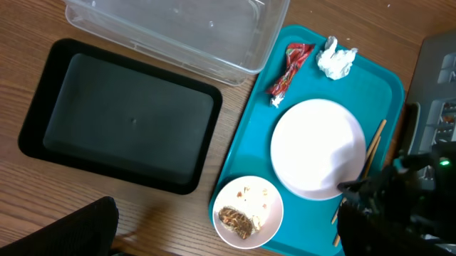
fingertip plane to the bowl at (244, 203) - 23.9 centimetres
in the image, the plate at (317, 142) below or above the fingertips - above
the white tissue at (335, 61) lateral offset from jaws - 19.8 centimetres right
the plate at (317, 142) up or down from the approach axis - down
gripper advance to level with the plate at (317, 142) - 32.2 centimetres
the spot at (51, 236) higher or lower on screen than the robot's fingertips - lower
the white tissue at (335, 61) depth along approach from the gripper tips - 37.0 centimetres
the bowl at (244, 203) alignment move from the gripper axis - 2.9 centimetres right / 22.8 centimetres down
